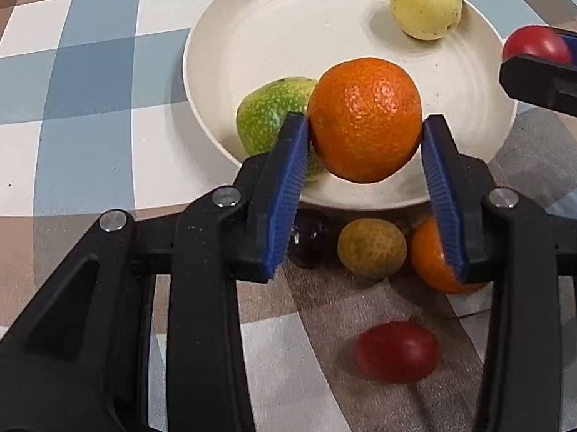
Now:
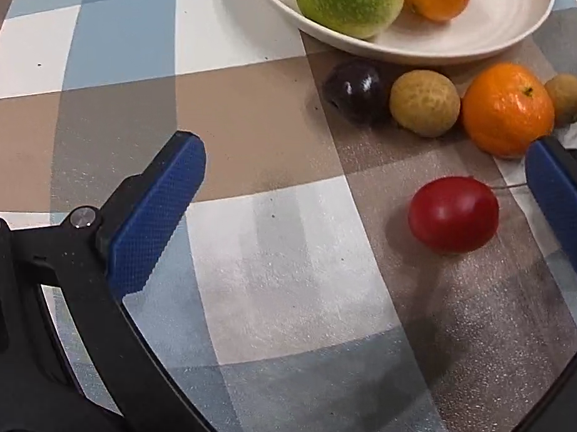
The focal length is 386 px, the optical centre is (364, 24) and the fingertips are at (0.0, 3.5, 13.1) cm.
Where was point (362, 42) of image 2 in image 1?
[306, 199]
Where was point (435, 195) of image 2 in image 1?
[378, 339]
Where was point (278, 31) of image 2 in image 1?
[230, 165]
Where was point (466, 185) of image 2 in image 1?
[408, 330]
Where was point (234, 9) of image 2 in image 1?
[187, 138]
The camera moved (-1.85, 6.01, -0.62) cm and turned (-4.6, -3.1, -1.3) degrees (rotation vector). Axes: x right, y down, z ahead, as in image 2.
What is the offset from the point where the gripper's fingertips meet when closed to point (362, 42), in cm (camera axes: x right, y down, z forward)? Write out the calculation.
In image 1: (306, 199)
Lens distortion: too large to triangulate
Estimated depth ≈ 18.4 cm
Right of the camera = (x − centre x) × depth ÷ focal length = (362 − 364) × 18.4 ÷ 386 = -0.1 cm
Down from the camera = (y − centre y) × depth ÷ focal length = (42 − 24) × 18.4 ÷ 386 = 0.9 cm
Offset = (right, down, depth) − fingertips = (-0.1, 0.9, 18.4) − (0.0, 3.5, 13.1) = (-0.1, -2.6, 5.3) cm
Between the fingers? no
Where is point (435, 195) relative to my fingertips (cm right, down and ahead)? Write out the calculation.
In image 1: (378, 339)
Lens distortion: too large to triangulate
Estimated depth ≈ 14.0 cm
Right of the camera ≈ 2.8 cm
Down from the camera ≈ 6.8 cm
Offset = (right, down, depth) − fingertips = (2.8, 6.8, 14.0) − (0.0, 3.5, 13.1) = (2.8, 3.3, 0.9) cm
Between the fingers? no
